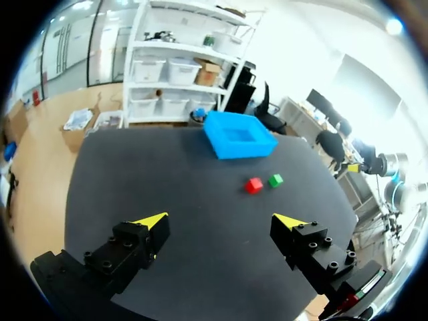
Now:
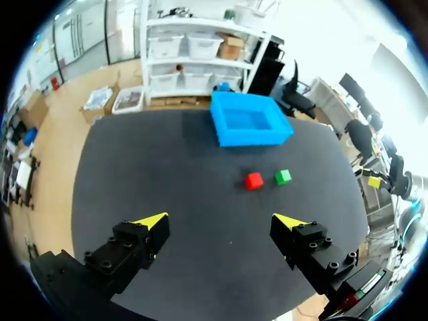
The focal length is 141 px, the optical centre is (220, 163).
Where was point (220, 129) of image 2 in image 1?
[217, 142]
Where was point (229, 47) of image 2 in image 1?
[206, 73]
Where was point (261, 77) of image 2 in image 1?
[234, 102]
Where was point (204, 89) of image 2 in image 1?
[181, 115]
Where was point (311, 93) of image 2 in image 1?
[280, 113]
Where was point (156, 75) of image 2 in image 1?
[136, 100]
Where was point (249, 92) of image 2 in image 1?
hidden
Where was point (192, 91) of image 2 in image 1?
[168, 118]
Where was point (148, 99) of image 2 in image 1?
[126, 125]
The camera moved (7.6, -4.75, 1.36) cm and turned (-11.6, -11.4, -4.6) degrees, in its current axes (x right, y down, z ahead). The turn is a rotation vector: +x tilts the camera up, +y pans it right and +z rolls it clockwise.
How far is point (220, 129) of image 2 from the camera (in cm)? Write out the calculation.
In image 1: (217, 142)
Lens distortion: small
Corrected for the turn = (217, 142) rotated by (11.6, 11.4, 4.6) degrees = (249, 112)
Disparity in x = 249 − 220 = 29 px
Pixels from centre = 249 − 220 = 29 px
Depth = (focal length × move right − pixels from centre × move ahead) ÷ disparity = (141 × 7.6 − 29 × 1.36) ÷ 29 = (1071.6 − 39.44) ÷ 29 = 1032.16 ÷ 29 = 35.6 cm
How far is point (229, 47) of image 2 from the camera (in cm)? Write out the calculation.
In image 1: (206, 73)
Lens distortion: too large to triangulate
Estimated depth ≈ 97.8 cm
